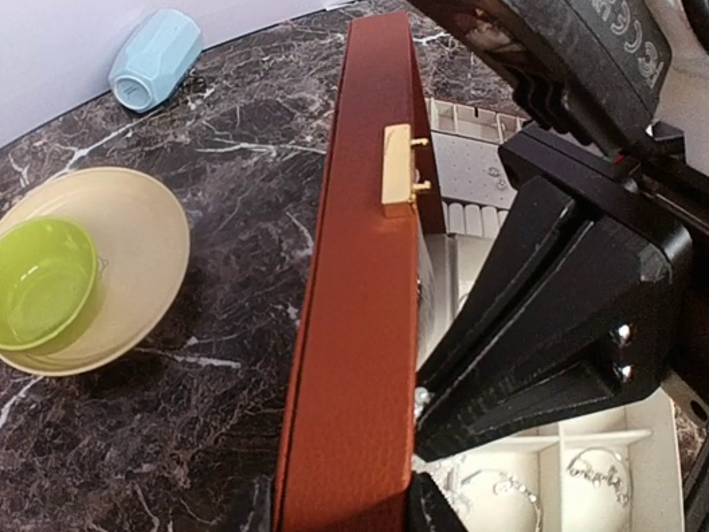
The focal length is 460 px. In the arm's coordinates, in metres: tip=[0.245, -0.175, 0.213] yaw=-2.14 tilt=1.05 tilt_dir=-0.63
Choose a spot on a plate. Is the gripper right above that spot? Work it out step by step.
Plate: at (132, 216)
Spot straight below the gripper: (337, 495)
Error right in the picture ~ -0.153 m
Error up in the picture ~ 0.236 m
Picture right, in the arm's axes = (cos(yaw), sin(yaw)) = (cos(-2.14), sin(-2.14)) = (-0.539, -0.842)
Picture up, in the arm's axes = (-sin(yaw), cos(yaw)) = (0.842, -0.539)
Move = error right * picture right + error up * picture up = -0.153 * (-0.539, -0.842) + 0.236 * (0.842, -0.539) = (0.281, 0.002) m
Target = tip + move = (0.245, -0.175) + (0.281, 0.002) = (0.526, -0.173) m
Length of the move = sqrt(0.281**2 + 0.002**2) = 0.281 m
Lined up (within 0.02 m)? 0.281 >= 0.02, so no
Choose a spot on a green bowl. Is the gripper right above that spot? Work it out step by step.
Green bowl: at (34, 280)
Spot straight below the gripper: (337, 495)
Error right in the picture ~ -0.225 m
Error up in the picture ~ 0.164 m
Picture right, in the arm's axes = (cos(yaw), sin(yaw)) = (cos(-2.14), sin(-2.14)) = (-0.539, -0.842)
Picture up, in the arm's axes = (-sin(yaw), cos(yaw)) = (0.842, -0.539)
Move = error right * picture right + error up * picture up = -0.225 * (-0.539, -0.842) + 0.164 * (0.842, -0.539) = (0.259, 0.101) m
Target = tip + move = (0.245, -0.175) + (0.259, 0.101) = (0.504, -0.074) m
Length of the move = sqrt(0.259**2 + 0.101**2) = 0.278 m
Lined up (within 0.02 m)? 0.278 >= 0.02, so no
